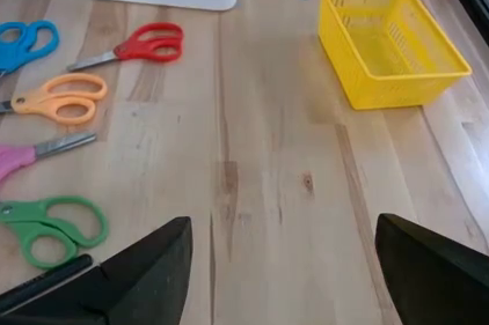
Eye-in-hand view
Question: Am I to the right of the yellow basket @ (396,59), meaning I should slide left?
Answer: no

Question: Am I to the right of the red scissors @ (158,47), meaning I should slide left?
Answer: yes

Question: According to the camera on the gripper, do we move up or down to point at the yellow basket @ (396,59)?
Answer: up

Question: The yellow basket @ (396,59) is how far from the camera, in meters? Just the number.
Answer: 0.436

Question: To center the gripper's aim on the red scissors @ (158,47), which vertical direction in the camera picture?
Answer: up

